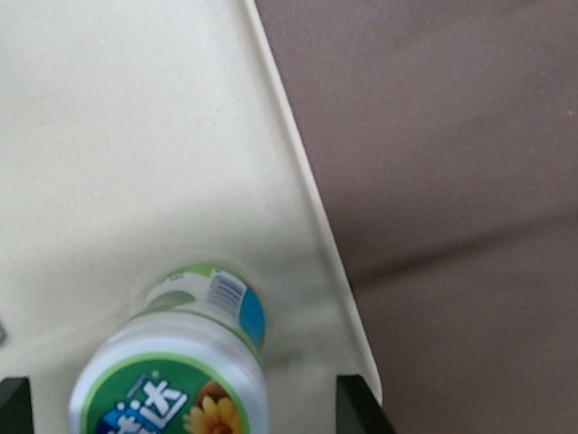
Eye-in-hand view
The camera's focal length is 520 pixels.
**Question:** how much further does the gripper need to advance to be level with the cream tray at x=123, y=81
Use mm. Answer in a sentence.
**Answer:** The fingertips would draw even with the cream tray at x=123, y=81 after a forward move of 66 millimetres.

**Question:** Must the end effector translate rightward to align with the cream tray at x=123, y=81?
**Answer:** No.

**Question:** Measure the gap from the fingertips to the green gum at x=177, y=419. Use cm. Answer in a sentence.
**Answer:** From the end effector fingertips to the green gum at x=177, y=419 it is 1.9 centimetres.

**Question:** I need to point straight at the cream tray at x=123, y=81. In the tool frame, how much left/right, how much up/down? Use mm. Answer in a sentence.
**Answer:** The in-plane displacement from the gripper axis to the cream tray at x=123, y=81 amounts to 30 millimetres to the left and 94 millimetres up.

